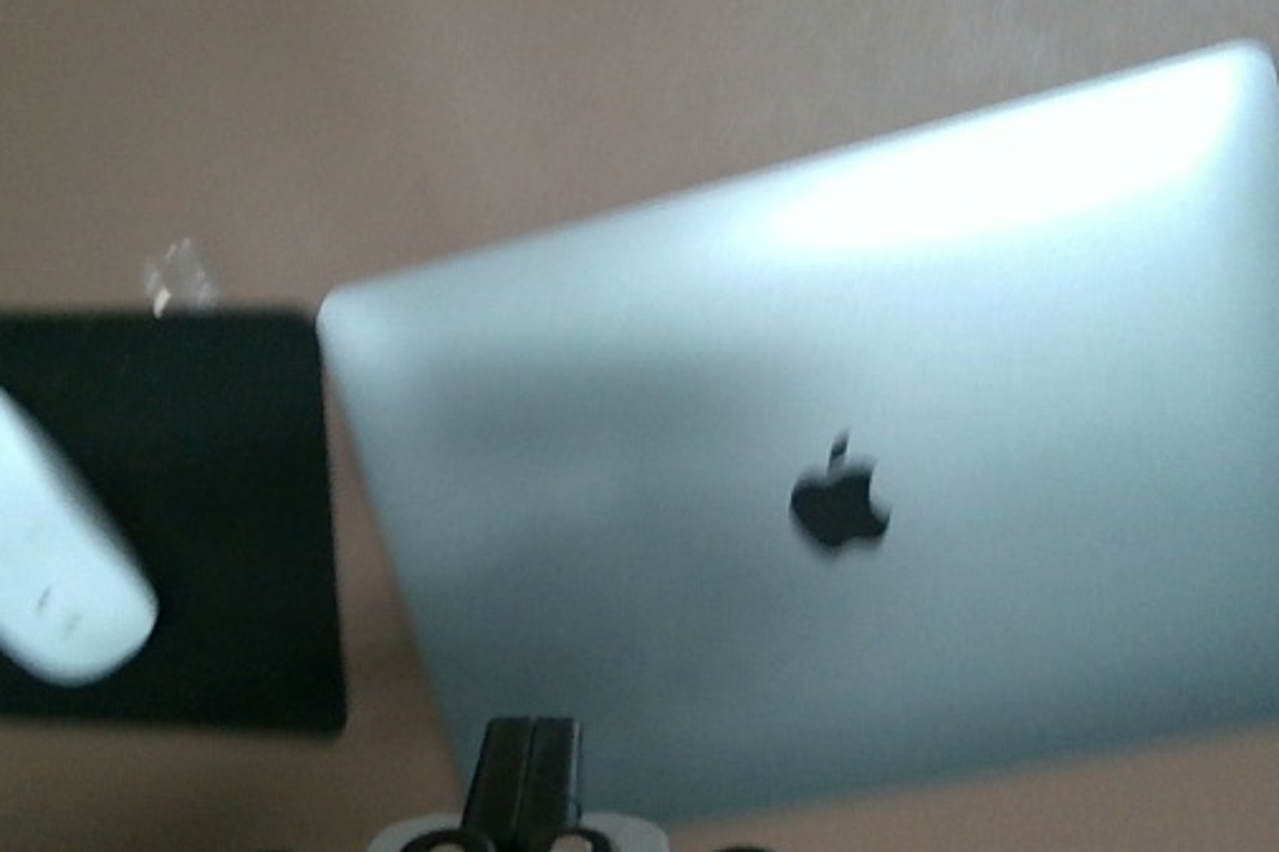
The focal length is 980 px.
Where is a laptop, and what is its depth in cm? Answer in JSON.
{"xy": [906, 458], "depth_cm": 31.5}
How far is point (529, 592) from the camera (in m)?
0.34
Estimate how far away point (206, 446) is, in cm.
35.2
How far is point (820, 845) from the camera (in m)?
0.35
